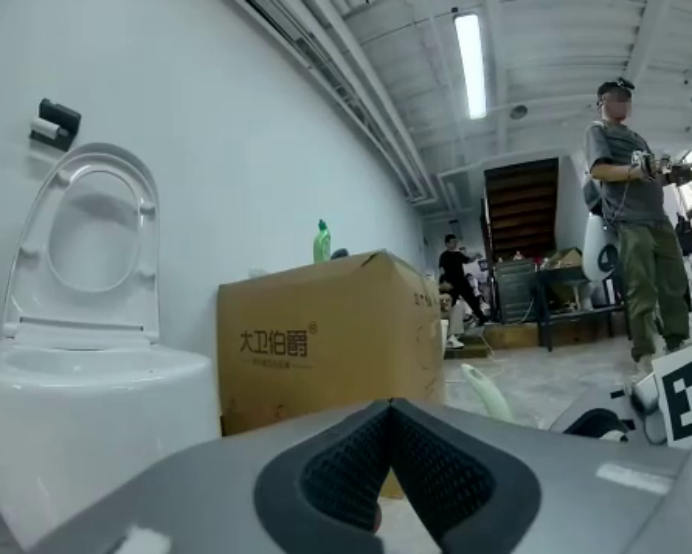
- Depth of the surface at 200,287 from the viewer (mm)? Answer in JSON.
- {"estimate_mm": 926}
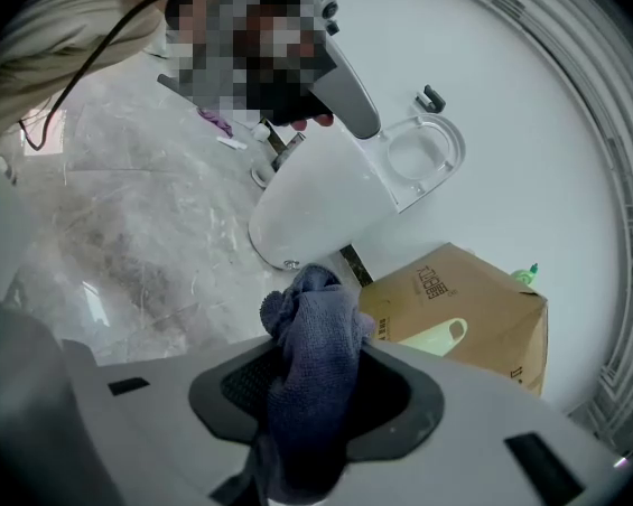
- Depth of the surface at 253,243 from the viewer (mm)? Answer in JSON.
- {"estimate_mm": 541}
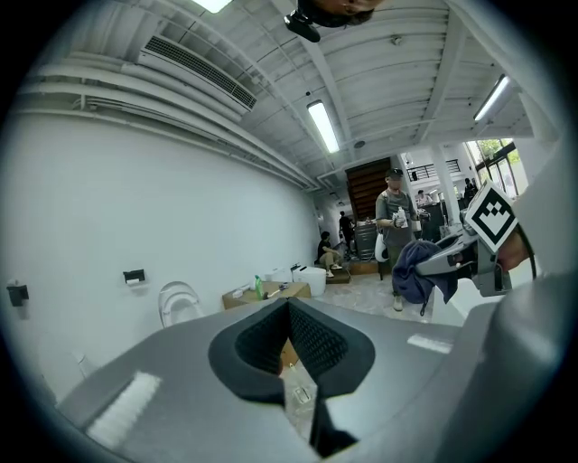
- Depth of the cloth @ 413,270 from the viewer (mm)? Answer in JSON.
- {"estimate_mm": 184}
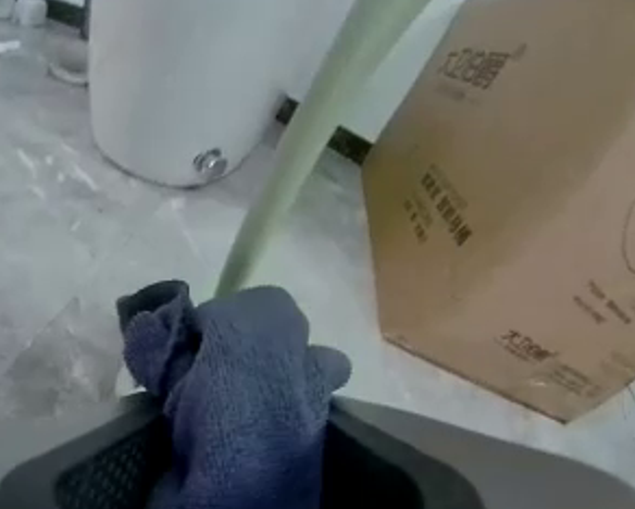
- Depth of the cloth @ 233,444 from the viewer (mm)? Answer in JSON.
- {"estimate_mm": 74}
